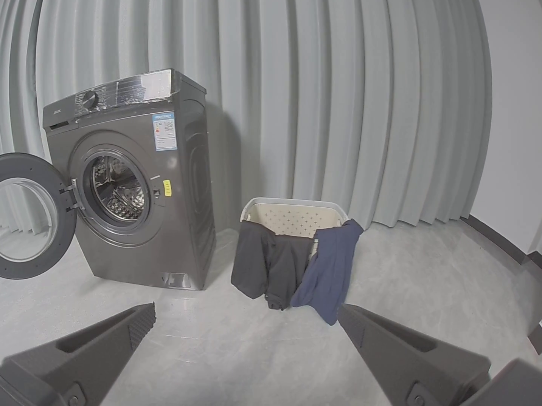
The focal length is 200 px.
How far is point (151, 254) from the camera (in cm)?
72.7
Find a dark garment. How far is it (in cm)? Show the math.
Location: (270, 262)
Edges: (235, 257), (302, 276)
Apparent span = √((302 − 235)² + (276 − 257)²) = 70 px
True span ≈ 23.9 cm
Depth = focal length × true span ÷ apparent span = 200 × 23.9 ÷ 70 = 68.3 cm
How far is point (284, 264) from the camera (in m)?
0.62
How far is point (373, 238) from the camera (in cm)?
113.3
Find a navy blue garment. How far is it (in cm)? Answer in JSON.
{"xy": [326, 280], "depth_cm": 59.7}
